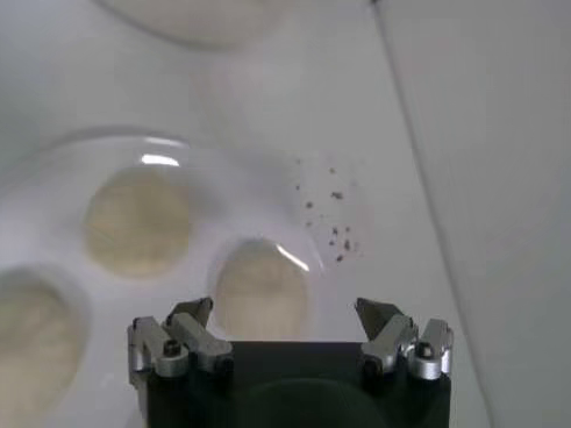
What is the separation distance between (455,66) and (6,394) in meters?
0.554

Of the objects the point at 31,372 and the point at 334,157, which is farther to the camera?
the point at 334,157

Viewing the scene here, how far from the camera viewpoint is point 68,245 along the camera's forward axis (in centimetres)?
27.2

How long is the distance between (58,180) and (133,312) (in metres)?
0.112

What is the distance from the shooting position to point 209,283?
1.036ft

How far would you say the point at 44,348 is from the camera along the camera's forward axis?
0.835ft

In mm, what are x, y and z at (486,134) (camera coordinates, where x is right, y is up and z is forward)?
(232, 92, 449)

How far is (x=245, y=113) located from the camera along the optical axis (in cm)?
36.2

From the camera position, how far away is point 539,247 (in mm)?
401

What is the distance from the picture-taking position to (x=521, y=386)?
0.425 metres

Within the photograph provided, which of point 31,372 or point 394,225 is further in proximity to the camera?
point 394,225

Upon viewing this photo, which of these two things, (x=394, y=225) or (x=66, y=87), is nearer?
(x=66, y=87)

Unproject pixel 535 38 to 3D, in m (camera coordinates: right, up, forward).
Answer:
(0.255, 0.179, 0.400)

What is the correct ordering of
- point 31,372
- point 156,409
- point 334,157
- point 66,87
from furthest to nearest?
point 334,157
point 66,87
point 31,372
point 156,409

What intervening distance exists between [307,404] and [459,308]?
1.208 feet

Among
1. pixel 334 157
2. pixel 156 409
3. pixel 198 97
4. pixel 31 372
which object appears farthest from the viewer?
pixel 334 157

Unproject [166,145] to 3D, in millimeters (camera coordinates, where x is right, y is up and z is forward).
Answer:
(-100, 57, 314)

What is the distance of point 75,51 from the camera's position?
0.303 metres

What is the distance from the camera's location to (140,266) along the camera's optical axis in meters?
0.293

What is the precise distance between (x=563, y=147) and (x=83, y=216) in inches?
17.26

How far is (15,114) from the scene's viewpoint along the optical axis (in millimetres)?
275

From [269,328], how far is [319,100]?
0.237m

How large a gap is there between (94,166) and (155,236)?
71 mm
